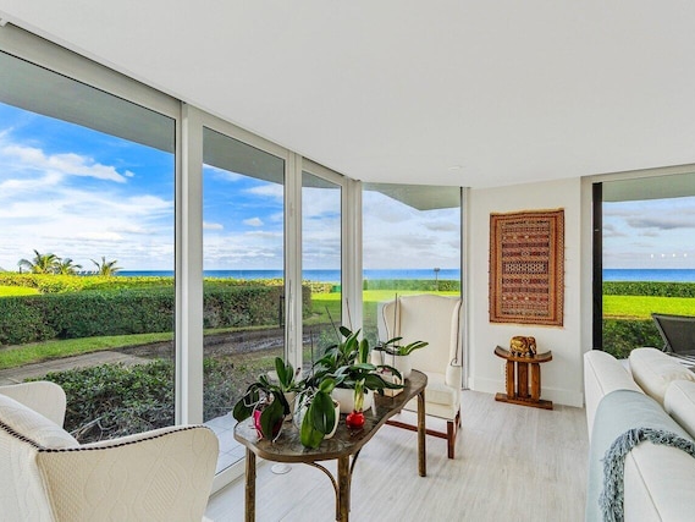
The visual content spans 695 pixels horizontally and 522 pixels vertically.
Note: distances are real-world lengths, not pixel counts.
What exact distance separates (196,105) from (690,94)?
102 inches

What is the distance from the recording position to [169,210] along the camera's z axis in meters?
2.07

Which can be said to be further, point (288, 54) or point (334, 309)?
point (334, 309)

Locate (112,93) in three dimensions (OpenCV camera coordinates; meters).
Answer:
(-1.17, -0.84, 1.80)

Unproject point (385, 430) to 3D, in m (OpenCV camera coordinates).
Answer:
(0.31, 1.43, 3.14)

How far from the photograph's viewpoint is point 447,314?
332 centimetres

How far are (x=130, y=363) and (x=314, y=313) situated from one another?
1.73m

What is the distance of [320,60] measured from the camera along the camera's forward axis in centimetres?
157

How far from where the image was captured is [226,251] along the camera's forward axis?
2430 millimetres

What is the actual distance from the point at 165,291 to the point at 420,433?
1841 millimetres

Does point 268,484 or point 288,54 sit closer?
point 288,54

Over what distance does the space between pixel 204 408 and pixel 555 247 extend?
360 centimetres

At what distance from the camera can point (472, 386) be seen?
4276 millimetres

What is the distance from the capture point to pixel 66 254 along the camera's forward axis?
5.25 ft

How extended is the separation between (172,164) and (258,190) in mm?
711

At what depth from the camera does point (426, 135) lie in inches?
99.0

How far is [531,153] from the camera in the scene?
2.96 metres

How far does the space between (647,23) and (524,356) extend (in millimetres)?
3084

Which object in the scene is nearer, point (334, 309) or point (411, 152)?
point (411, 152)

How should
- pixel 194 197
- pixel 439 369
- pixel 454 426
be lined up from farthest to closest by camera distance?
pixel 439 369 → pixel 454 426 → pixel 194 197

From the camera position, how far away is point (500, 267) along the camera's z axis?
4175 millimetres

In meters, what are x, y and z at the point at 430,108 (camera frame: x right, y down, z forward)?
(0.46, -0.85, 2.08)

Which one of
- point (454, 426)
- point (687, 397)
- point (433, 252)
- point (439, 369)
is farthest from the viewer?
point (433, 252)
